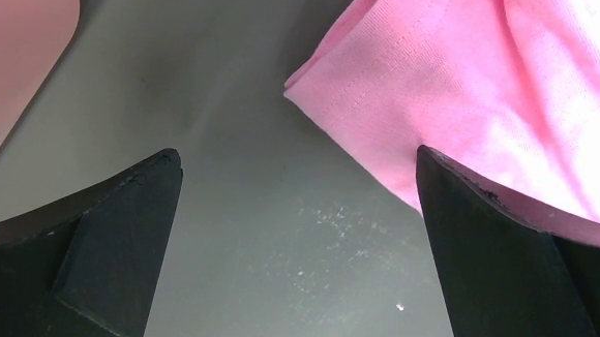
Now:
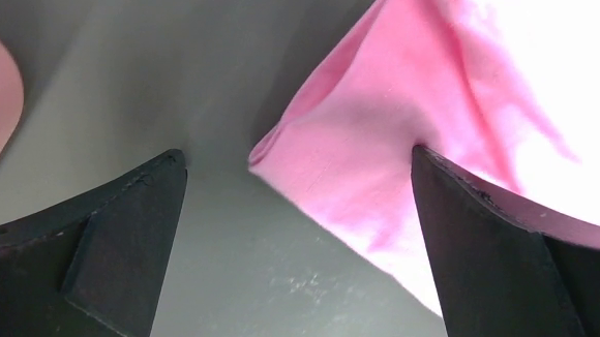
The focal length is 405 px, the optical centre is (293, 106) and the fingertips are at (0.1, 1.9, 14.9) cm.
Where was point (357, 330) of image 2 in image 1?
[379, 266]
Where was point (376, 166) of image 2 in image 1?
[403, 104]
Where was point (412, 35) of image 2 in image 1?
out of view
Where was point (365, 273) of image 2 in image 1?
[391, 209]
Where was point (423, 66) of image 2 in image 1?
out of view
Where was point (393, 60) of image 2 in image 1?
out of view
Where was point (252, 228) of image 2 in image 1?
[284, 156]
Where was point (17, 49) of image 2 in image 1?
out of view
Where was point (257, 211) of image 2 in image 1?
[289, 138]
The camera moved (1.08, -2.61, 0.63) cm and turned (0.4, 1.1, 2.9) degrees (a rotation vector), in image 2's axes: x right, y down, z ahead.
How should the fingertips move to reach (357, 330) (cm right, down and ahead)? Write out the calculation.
Match in image 1: (379, 266)
Lens distortion: small
Without the rotation = (379, 266) rotated by (-0.4, -1.1, -2.9) degrees = (379, 264)
Parallax in y = 264 - 330 = -66 px
Pixels from centre = 264 - 106 = 158 px
Depth = (focal length * move down - pixels from centre * move ahead) / parallax = (405 * (-2.61) - 158 * 0.63) / (-66) = (-1057.05 - 99.54) / (-66) = -1156.59 / (-66) = 17.5 cm
Right of the camera = (x - centre x) * depth / focal length = (357 - 293) * 17.5 / 405 = 2.8 cm
Down from the camera = (y - centre y) * depth / focal length = (330 - 106) * 17.5 / 405 = 9.7 cm
Offset = (right, down, depth) - fingertips = (2.8, 9.7, 17.5) - (0.1, 1.9, 14.9) = (2.7, 7.8, 2.6) cm
Would the fingertips close on that exact spot? no
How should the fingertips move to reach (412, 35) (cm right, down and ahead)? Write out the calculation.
Match in image 1: out of view, so can't triangulate
Depth ~ 13.2 cm
Right of the camera = (x - centre x) * depth / focal length = (412 - 293) * 13.2 / 405 = 3.9 cm
Down from the camera = (y - centre y) * depth / focal length = (35 - 106) * 13.2 / 405 = -2.3 cm
Offset = (right, down, depth) - fingertips = (3.9, -2.3, 13.2) - (0.1, 1.9, 14.9) = (3.8, -4.2, -1.7) cm
Would the fingertips close on that exact spot? no
